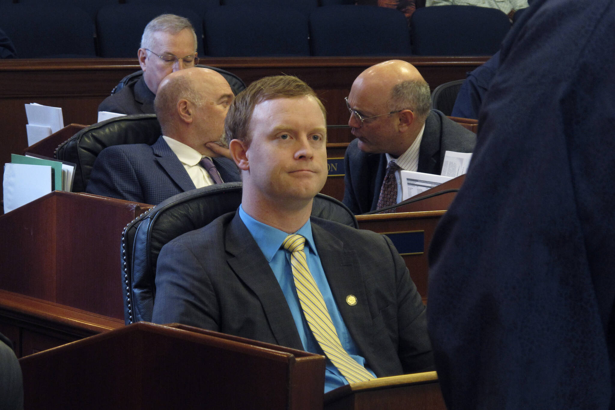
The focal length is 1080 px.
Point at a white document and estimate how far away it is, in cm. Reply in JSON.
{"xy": [419, 182], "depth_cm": 249.0}
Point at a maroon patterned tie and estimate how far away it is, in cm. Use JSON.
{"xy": [389, 189], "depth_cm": 287.6}
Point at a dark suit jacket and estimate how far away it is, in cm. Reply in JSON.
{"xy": [260, 306], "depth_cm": 187.5}
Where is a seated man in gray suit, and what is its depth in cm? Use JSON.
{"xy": [292, 253], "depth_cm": 195.3}
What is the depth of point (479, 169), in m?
1.351
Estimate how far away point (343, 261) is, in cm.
196.5
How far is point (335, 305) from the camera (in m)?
1.939
